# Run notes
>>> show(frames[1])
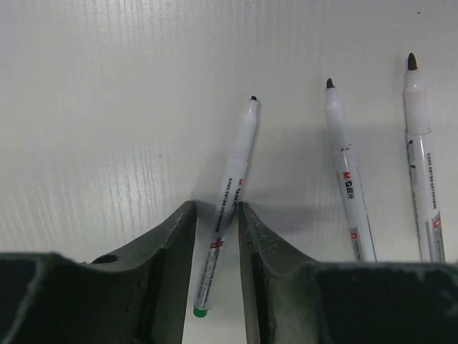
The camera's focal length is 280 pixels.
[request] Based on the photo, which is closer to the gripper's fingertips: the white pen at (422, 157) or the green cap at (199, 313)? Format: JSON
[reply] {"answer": "green cap"}
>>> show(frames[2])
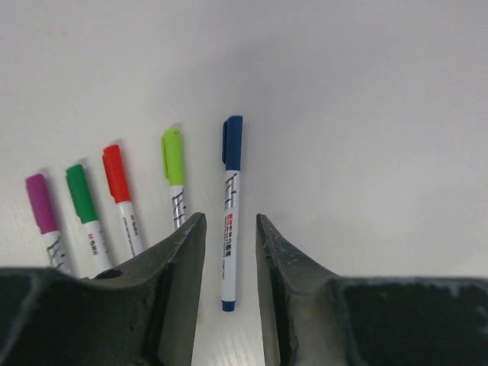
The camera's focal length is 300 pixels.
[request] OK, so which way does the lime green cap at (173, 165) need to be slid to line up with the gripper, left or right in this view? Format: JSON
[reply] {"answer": "right"}
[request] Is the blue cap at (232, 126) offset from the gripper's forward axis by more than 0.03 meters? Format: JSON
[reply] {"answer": false}
